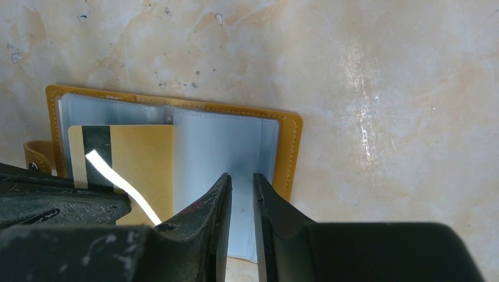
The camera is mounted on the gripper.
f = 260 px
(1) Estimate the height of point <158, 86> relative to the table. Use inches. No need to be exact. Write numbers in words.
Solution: zero inches
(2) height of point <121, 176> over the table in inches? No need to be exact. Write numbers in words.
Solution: one inch
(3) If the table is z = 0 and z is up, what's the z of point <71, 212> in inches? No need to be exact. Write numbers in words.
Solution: two inches
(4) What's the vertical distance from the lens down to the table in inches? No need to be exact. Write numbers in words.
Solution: six inches
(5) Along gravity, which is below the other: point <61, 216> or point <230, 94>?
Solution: point <230, 94>
